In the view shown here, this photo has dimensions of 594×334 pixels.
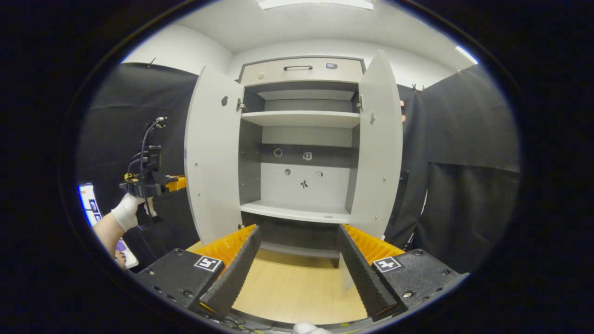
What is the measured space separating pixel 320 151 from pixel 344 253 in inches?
29.89

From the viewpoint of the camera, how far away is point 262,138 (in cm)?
85.5

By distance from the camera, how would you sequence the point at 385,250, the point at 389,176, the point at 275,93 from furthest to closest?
the point at 275,93 → the point at 389,176 → the point at 385,250

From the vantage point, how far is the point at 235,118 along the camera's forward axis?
51.6cm

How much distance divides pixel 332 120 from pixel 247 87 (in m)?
0.407

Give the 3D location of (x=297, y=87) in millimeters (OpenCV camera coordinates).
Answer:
(0, -414, 564)

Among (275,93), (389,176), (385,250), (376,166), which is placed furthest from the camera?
(275,93)

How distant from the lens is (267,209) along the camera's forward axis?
673mm

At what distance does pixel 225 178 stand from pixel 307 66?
0.601 meters

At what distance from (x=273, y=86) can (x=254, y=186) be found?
59.2cm

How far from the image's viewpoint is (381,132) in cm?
29.8

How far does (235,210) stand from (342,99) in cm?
81.9

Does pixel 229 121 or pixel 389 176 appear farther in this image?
pixel 229 121

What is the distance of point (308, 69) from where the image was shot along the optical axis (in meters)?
0.469

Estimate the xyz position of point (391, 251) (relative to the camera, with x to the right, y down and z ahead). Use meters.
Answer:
(0.070, 0.069, 0.079)

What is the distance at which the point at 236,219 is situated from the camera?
59.5cm

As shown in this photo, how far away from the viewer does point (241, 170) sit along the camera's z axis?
643mm

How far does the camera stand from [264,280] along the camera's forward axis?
0.517m

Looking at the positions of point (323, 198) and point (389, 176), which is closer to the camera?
point (389, 176)

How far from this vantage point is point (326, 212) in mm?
703

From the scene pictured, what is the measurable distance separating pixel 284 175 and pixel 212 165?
51.3 cm

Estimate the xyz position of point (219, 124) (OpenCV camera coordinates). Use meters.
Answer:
(-0.262, -0.176, 0.430)

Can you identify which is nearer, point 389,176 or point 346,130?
point 389,176
